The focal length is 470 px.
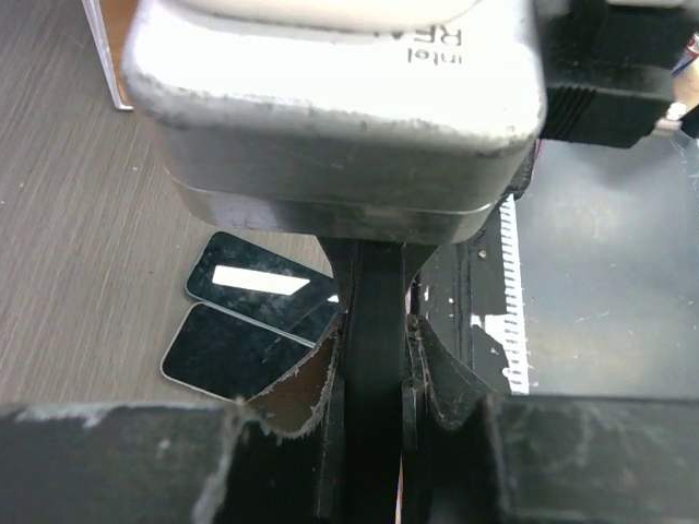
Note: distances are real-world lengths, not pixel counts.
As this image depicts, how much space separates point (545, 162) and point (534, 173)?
0.032 metres

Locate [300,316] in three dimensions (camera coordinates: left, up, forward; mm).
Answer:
(45, -51, 451)

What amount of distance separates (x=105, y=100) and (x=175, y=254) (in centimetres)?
18.4

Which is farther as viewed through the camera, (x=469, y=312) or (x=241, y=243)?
(x=469, y=312)

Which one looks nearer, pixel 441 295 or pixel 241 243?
pixel 241 243

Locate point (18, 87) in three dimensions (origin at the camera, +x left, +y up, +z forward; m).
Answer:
(0.316, 0.167, 0.478)

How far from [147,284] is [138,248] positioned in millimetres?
36

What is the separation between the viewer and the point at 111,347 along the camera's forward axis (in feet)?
1.333

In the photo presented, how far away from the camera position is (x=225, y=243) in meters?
0.461

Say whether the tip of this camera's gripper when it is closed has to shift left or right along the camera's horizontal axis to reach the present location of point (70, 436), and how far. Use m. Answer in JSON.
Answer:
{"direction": "left", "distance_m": 0.029}

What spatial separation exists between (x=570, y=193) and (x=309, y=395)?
0.631 meters

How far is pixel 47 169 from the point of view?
453mm

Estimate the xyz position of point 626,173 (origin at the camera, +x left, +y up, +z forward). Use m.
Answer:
(-0.415, 0.134, 0.671)

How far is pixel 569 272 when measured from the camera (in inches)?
22.22

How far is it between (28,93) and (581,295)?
2.069 ft

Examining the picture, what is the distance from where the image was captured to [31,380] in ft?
1.255

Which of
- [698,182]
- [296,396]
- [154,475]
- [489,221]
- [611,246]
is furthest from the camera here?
[698,182]

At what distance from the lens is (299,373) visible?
0.095m

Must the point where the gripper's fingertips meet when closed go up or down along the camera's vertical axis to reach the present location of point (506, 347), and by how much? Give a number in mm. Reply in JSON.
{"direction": "down", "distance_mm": 74}

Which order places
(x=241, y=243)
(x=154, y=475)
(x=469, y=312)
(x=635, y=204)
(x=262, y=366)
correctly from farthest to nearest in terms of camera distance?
(x=635, y=204)
(x=469, y=312)
(x=241, y=243)
(x=262, y=366)
(x=154, y=475)

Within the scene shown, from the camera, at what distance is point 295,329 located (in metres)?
0.445

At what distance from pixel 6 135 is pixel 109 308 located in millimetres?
194

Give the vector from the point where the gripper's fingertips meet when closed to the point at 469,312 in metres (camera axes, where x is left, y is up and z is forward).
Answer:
(-0.121, -0.037, 0.357)

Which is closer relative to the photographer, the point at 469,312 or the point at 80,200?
the point at 80,200

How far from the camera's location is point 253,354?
0.426 metres

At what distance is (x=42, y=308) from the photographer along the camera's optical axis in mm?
405

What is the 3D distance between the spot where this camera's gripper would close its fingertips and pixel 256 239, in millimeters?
347
